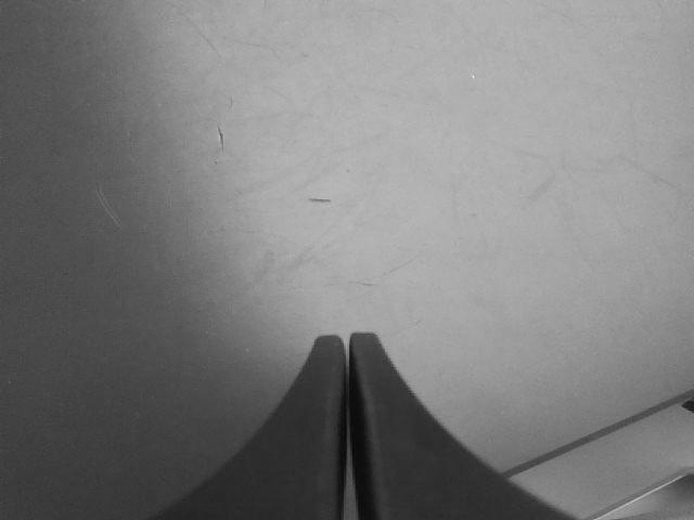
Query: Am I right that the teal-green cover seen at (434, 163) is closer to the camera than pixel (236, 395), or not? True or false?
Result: false
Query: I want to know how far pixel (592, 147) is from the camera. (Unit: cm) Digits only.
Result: 25.1
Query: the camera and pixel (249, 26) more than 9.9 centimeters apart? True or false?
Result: true
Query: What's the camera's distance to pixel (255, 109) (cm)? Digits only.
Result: 23.3
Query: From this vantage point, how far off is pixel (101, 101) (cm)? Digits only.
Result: 22.4
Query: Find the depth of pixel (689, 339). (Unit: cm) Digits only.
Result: 23.4
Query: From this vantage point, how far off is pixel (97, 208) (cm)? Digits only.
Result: 21.5
